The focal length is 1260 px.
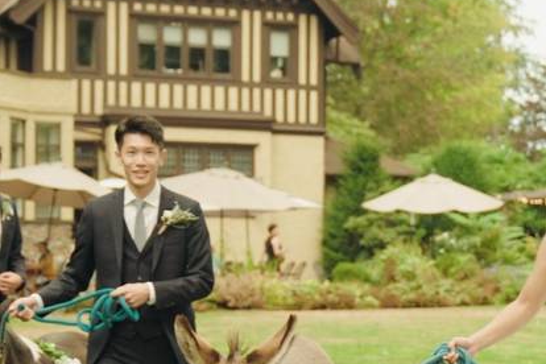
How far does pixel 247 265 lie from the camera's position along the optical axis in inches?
1277

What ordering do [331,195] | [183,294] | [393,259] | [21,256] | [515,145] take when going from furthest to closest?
[515,145] > [331,195] > [393,259] > [21,256] > [183,294]

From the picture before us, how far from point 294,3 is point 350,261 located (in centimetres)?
796

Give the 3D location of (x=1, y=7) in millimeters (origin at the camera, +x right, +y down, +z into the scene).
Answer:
(-7767, -5000, 36255)

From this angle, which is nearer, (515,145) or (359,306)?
(359,306)

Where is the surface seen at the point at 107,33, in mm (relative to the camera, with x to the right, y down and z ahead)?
(-4766, -4261, 36468)

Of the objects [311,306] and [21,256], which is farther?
[311,306]

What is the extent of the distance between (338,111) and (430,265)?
868 inches

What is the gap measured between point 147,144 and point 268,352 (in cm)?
195

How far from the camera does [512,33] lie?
2411 inches

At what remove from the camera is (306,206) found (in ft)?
102

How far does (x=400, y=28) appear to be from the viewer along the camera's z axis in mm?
54932

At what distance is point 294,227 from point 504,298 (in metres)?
9.60

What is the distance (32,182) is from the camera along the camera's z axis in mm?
28121

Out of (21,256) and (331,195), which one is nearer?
(21,256)

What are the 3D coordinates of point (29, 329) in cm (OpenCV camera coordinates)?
(-434, 262, 2227)

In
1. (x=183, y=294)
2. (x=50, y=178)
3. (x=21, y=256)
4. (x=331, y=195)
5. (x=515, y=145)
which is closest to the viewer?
(x=183, y=294)

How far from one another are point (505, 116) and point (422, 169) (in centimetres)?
2093

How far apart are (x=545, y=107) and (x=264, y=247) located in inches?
1718

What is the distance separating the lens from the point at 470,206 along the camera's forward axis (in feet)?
112

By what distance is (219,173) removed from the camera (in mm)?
30089

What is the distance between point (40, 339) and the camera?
29.5 ft

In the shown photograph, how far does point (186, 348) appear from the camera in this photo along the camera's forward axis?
6057 millimetres
